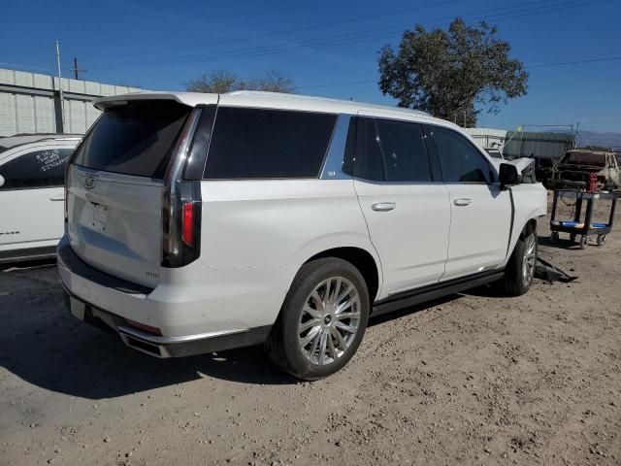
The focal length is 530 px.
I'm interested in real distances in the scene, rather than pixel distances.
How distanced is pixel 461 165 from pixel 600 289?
310 centimetres

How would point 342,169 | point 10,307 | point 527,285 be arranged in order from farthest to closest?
1. point 527,285
2. point 10,307
3. point 342,169

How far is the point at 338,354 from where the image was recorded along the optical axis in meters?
3.84

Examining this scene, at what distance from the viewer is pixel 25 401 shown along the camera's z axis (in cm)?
340

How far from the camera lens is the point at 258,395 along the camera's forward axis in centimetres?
357

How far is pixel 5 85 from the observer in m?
14.4

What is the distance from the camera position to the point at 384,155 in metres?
4.13

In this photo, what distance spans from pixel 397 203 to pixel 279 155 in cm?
112

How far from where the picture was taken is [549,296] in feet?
20.4

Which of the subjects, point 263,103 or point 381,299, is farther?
point 381,299

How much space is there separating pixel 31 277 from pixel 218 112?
4.34 m

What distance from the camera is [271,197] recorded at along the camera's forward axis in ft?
10.7

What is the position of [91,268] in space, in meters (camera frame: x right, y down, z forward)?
(-1.45, 0.23, 3.51)

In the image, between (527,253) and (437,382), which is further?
(527,253)

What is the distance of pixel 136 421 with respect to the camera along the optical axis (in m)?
3.20

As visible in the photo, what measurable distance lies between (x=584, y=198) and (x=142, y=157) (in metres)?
8.72

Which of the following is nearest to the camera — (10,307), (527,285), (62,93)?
(10,307)

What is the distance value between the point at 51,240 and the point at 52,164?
0.96 metres

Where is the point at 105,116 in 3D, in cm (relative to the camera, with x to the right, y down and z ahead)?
(-147, -83, 380)

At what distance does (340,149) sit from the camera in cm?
378

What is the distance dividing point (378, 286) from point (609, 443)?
1773 millimetres

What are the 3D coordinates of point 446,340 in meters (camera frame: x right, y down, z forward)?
(1.20, 0.94, 4.68)

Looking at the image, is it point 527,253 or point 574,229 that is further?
point 574,229
